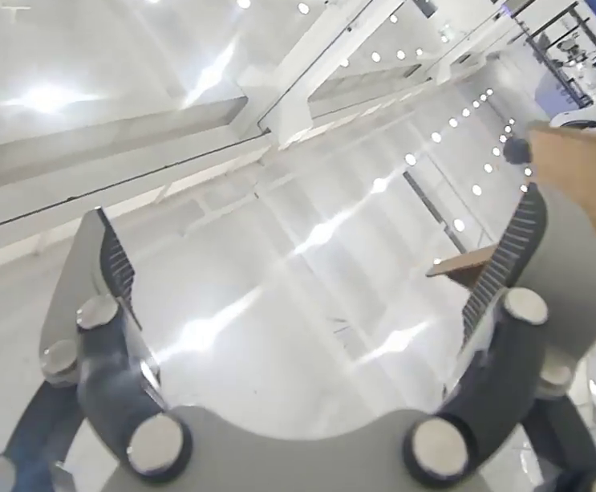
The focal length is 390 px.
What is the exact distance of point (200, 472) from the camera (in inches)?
2.36

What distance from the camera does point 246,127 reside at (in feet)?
15.456

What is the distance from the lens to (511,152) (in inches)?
94.73

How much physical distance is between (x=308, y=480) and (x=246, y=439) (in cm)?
1.1

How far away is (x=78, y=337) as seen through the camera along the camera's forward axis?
8.4cm

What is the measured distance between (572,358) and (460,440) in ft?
0.118

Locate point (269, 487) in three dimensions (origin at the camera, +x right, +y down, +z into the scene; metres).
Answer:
(-0.004, 0.034, 0.059)

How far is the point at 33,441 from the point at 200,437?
36 mm

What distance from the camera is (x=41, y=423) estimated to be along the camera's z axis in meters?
0.076

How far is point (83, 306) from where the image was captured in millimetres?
87

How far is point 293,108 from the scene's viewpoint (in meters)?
4.568

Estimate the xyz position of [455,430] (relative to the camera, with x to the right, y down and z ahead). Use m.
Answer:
(0.025, 0.028, 0.064)

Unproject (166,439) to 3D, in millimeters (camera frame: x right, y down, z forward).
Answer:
(-19, 29, 60)

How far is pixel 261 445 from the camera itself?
64mm

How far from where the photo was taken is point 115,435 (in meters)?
0.068
